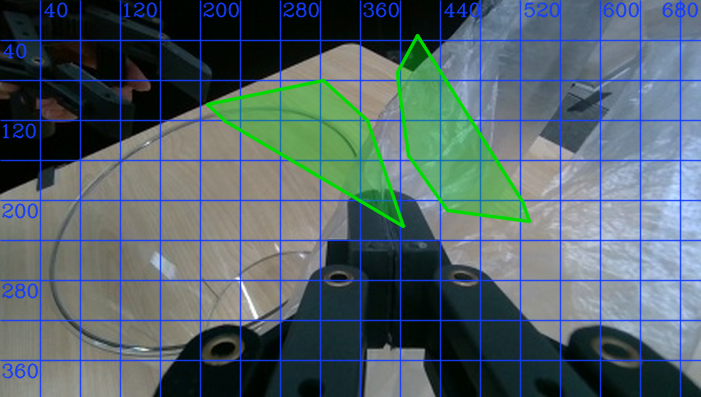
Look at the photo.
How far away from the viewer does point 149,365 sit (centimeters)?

29.4cm

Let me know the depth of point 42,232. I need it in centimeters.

41.9cm

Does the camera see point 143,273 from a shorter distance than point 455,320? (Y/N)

N

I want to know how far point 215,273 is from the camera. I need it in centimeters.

34.6cm

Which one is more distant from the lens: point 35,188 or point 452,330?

Point 35,188

